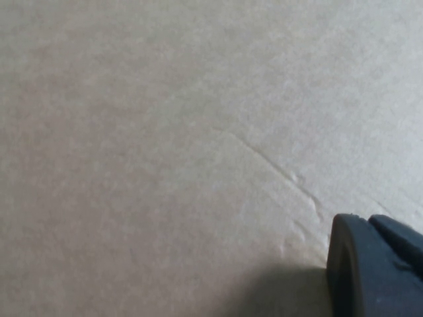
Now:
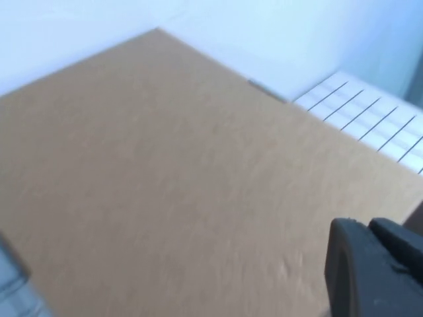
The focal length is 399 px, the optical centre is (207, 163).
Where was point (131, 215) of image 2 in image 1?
[92, 100]
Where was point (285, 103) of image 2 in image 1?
out of view
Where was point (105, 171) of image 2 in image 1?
[32, 9]
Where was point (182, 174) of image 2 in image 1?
[190, 32]
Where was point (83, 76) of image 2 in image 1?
out of view
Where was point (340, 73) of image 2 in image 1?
out of view
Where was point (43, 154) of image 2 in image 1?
out of view
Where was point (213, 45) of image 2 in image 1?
out of view
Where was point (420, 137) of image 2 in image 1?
out of view
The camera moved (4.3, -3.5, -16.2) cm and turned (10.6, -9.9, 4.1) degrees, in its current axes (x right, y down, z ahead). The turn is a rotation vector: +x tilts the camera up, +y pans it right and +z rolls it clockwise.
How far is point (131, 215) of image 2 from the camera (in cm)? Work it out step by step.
Match in image 1: (92, 100)
Lens distortion: small
Without the rotation = (92, 100) rotated by (-10.6, 9.9, -4.1) degrees = (163, 181)
Parallax in y = 181 - 215 = -34 px
Pixels from centre = 181 - 163 = 18 px
Depth = (focal length * move down - pixels from centre * move ahead) / parallax = (399 * (-3.5) - 18 * (-16.2)) / (-34) = (-1396.5 - (-291.6)) / (-34) = -1104.9 / (-34) = 32.5 cm
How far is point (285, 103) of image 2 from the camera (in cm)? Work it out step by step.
Match in image 1: out of view, so can't triangulate
Estimated depth ~ 41.4 cm
